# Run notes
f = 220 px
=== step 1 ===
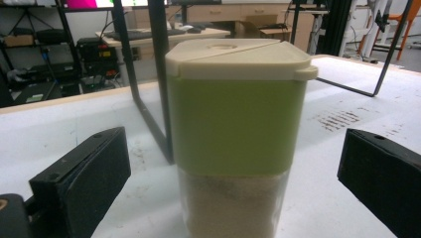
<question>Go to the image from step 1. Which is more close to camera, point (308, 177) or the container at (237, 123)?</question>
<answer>container at (237, 123)</answer>
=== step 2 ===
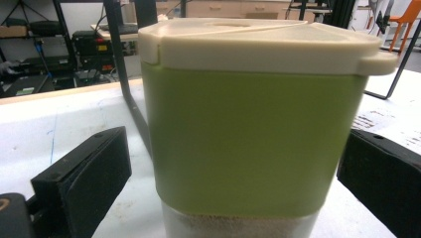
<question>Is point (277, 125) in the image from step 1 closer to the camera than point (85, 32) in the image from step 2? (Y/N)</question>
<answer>Y</answer>
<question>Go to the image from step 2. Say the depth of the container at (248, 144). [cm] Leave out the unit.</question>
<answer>6</answer>
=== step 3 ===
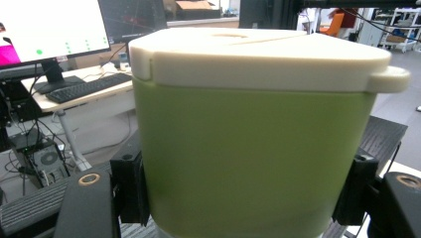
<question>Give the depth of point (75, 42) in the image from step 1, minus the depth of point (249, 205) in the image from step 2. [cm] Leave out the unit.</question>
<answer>252</answer>
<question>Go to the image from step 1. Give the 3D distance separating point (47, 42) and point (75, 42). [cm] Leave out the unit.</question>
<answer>42</answer>
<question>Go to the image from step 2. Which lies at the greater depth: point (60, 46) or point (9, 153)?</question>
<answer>point (60, 46)</answer>
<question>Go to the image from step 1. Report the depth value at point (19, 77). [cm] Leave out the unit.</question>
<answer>222</answer>
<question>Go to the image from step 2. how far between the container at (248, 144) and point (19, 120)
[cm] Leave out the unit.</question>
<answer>32</answer>
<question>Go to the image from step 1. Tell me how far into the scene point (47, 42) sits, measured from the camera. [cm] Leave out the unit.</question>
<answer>219</answer>
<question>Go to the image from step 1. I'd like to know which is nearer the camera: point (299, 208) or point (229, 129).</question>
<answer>point (229, 129)</answer>
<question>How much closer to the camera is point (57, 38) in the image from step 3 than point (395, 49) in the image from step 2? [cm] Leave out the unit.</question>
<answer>225</answer>
